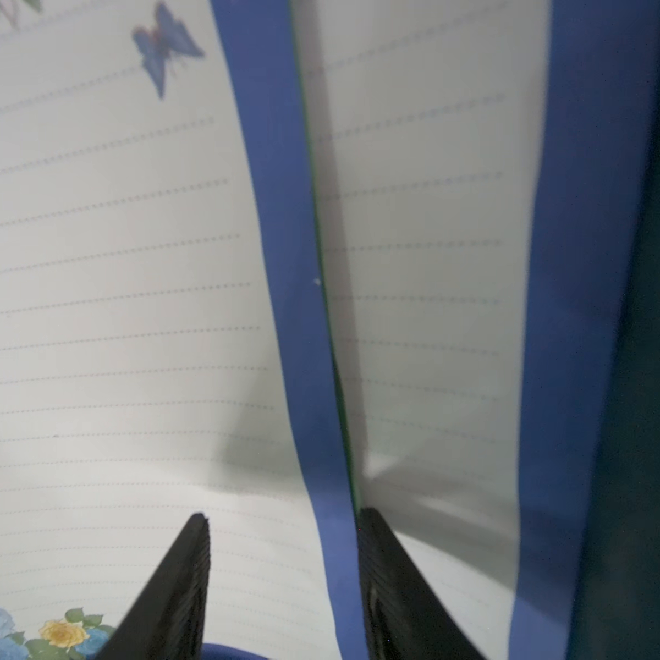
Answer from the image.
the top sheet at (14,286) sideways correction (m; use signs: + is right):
-0.064
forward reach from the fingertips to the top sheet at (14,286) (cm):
1.9
